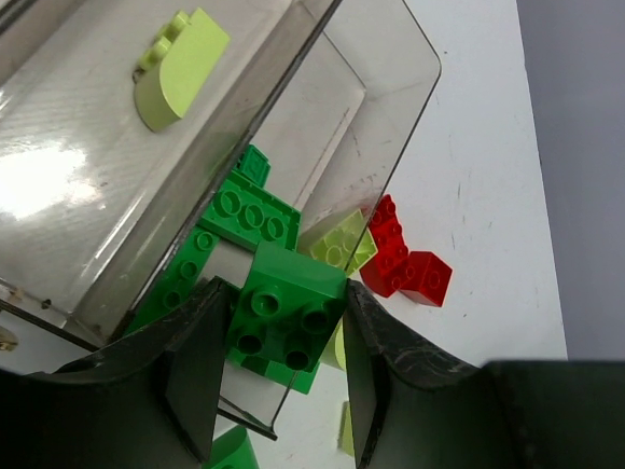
fingertip closer (the red lego near (428,287) or the green brick near (246,216)) = green brick
